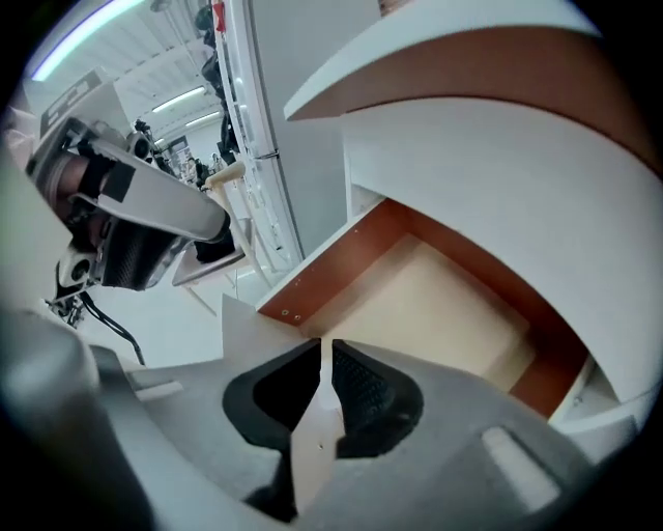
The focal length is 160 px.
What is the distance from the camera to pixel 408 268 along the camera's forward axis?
0.235 m

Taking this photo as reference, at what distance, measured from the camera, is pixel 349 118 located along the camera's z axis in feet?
0.395

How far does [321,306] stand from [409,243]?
0.625 ft

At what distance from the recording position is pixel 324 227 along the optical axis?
2.181 feet

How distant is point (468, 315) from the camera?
0.516 feet

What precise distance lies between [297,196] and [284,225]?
0.395 feet

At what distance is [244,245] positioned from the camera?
1.576 feet

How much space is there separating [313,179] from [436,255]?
0.478 m

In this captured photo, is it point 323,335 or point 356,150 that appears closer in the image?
point 356,150

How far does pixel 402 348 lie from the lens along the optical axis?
18.9cm

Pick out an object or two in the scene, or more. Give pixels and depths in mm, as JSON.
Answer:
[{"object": "drawer", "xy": [445, 302], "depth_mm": 183}]

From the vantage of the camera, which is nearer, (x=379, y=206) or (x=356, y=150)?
(x=356, y=150)

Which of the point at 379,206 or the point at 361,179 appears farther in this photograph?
the point at 379,206

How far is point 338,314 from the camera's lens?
0.258m

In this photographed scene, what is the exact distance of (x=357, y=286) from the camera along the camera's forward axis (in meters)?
0.263

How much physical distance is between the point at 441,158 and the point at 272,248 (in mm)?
1150

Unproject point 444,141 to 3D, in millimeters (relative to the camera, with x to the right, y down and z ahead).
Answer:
(65, -68, 61)

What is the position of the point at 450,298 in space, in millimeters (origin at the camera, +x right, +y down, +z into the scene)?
(171, 48, 182)
